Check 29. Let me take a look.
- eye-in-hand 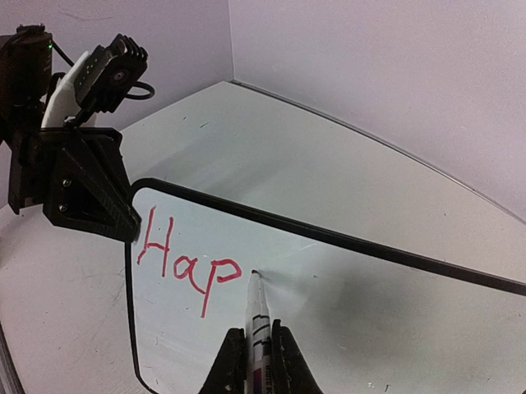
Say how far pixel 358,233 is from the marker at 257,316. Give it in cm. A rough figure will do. 30 cm.
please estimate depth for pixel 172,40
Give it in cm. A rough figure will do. 58 cm.
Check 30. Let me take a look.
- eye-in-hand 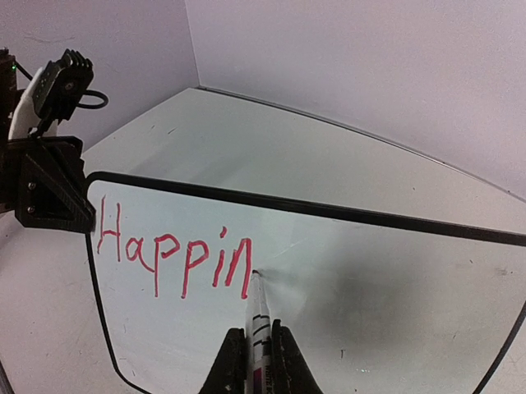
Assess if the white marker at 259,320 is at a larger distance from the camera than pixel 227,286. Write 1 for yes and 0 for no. 0
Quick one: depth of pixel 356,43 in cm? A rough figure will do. 45 cm.
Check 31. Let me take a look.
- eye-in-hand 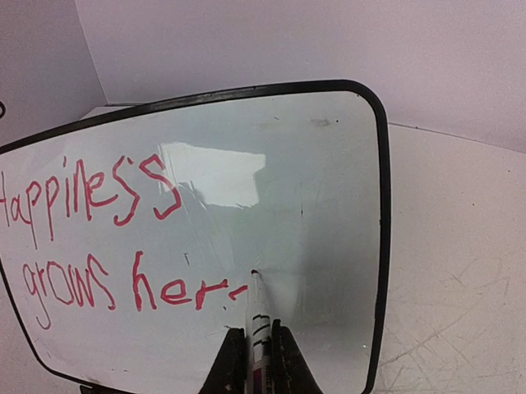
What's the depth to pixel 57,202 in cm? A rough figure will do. 15 cm.
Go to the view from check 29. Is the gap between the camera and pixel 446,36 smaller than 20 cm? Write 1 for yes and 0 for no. 0
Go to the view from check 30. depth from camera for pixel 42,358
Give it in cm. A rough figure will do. 25 cm.
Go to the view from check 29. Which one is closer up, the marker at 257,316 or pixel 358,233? The marker at 257,316.
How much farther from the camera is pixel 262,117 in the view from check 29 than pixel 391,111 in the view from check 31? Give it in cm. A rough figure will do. 11 cm.
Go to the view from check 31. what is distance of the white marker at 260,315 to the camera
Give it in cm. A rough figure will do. 10 cm.
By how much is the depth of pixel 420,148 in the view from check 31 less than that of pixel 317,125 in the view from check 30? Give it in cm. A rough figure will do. 14 cm.
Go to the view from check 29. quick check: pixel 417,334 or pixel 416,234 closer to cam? Pixel 417,334.
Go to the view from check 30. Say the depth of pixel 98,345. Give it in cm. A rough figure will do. 27 cm.
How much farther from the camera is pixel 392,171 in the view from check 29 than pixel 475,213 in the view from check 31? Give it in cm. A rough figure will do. 16 cm.
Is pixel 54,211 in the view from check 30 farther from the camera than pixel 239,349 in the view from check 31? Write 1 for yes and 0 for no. 1
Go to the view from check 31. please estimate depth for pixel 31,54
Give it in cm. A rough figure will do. 48 cm.
